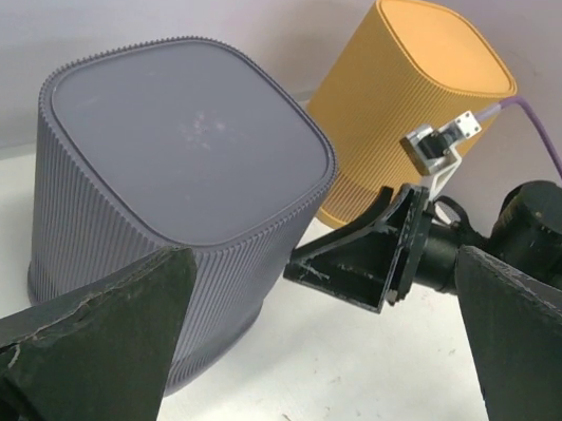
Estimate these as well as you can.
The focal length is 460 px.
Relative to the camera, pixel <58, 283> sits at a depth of 16.6 inches.
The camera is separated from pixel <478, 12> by 30.7 inches.
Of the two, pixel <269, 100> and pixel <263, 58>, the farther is pixel <263, 58>.
